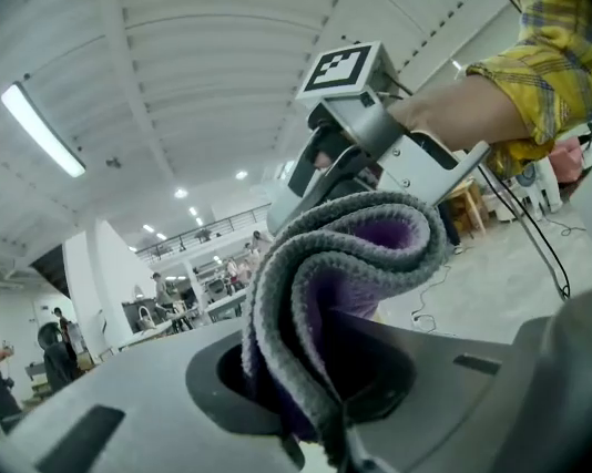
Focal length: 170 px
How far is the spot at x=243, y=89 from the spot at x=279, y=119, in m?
0.881 meters
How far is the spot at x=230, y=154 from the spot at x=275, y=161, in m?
0.896 meters
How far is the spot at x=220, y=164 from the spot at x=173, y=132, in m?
1.036 meters
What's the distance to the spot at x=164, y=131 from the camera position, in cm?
150.8 centimeters
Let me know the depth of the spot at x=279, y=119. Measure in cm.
232.8 centimeters
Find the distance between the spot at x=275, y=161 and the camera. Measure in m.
3.099 meters
